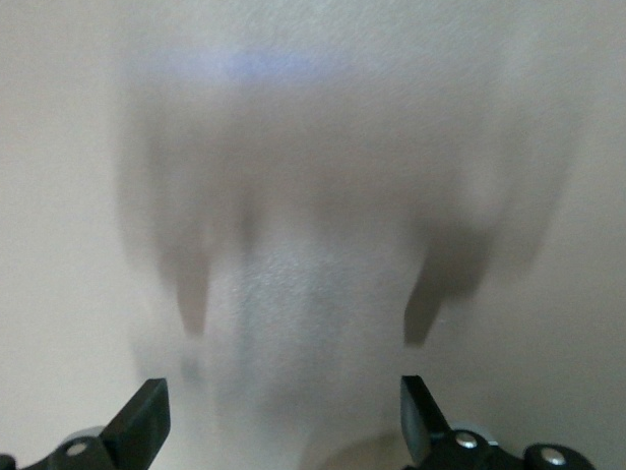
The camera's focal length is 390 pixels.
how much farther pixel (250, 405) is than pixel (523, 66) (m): 0.061
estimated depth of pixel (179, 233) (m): 0.150
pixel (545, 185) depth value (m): 0.135
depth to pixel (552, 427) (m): 0.176
